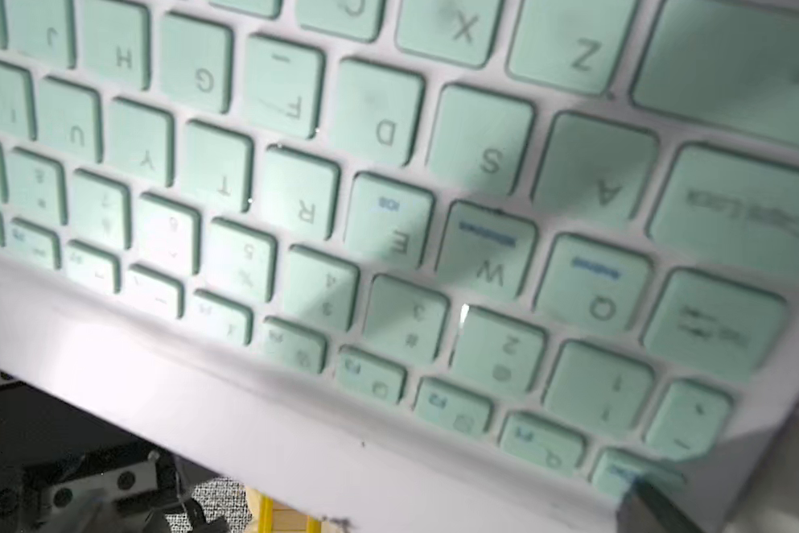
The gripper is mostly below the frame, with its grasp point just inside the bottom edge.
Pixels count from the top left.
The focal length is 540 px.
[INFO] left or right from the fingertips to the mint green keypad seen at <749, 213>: right
